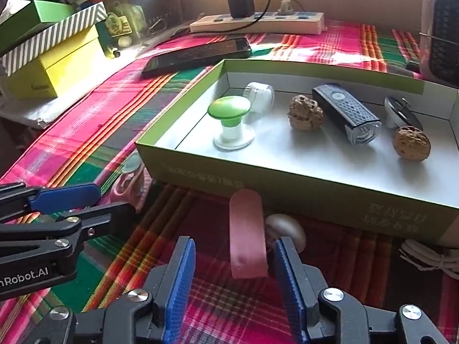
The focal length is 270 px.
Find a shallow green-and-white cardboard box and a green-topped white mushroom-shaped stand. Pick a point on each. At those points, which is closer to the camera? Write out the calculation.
Shallow green-and-white cardboard box: pixel (290, 184), depth ≈ 13.9 cm
Green-topped white mushroom-shaped stand: pixel (230, 109), depth ≈ 19.4 cm
Comparison: 13.9 < 19.4
Answer: shallow green-and-white cardboard box
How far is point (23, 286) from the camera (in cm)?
8.2
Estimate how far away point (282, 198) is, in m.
0.152
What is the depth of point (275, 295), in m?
0.129
